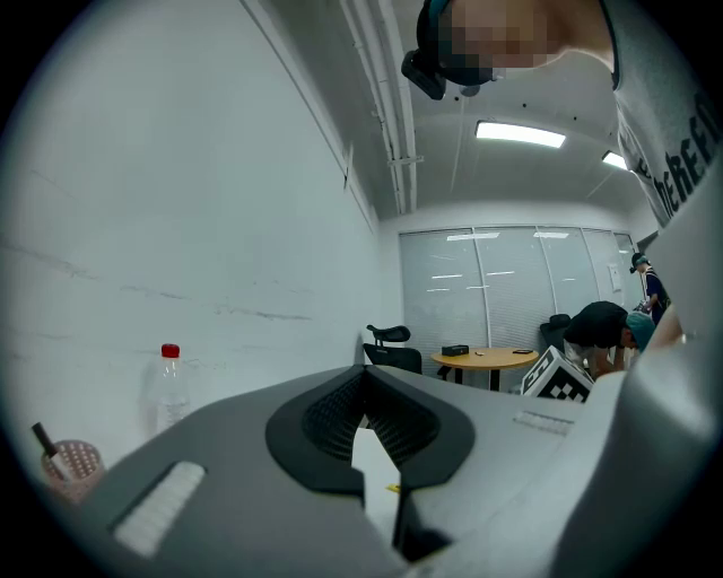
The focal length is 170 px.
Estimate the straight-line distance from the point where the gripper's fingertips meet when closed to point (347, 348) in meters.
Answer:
1.001

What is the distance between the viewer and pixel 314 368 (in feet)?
2.246

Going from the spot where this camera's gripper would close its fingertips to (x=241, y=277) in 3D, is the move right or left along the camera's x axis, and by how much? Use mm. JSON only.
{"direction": "left", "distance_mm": 326}

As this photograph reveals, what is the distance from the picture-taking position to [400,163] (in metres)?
1.471

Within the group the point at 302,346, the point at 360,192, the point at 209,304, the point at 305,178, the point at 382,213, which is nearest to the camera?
the point at 209,304

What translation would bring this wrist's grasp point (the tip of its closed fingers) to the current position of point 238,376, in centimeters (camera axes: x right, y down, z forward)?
(-32.4, 17.5, 24.0)

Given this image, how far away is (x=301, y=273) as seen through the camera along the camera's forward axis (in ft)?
2.116

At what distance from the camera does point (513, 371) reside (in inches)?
59.94

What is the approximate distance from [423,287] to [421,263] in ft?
1.025

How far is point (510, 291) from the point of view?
170.6 cm

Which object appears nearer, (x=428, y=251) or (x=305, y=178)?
(x=305, y=178)

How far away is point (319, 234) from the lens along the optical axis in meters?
0.790

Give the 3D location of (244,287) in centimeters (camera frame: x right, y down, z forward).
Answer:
(-31.4, 0.0, 40.2)

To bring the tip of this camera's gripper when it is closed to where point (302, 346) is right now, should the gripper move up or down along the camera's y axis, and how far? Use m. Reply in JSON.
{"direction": "down", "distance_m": 0.175}

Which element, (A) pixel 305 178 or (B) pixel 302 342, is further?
(A) pixel 305 178

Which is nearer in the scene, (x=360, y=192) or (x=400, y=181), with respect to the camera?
(x=360, y=192)

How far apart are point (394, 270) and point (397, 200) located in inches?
36.45

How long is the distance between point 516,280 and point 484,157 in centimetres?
217.5

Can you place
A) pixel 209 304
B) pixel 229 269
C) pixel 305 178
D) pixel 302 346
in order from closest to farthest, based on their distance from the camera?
pixel 209 304, pixel 229 269, pixel 302 346, pixel 305 178

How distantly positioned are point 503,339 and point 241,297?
2381mm

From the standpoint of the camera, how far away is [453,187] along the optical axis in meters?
2.194

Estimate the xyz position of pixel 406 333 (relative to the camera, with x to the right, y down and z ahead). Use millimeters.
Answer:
(290, 311, 1101)

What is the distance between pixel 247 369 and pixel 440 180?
3101 mm

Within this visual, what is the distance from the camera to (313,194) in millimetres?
741

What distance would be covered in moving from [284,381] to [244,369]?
171 millimetres

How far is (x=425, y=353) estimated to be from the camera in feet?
6.040

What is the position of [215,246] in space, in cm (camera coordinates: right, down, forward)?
(-34.3, -9.5, 31.9)
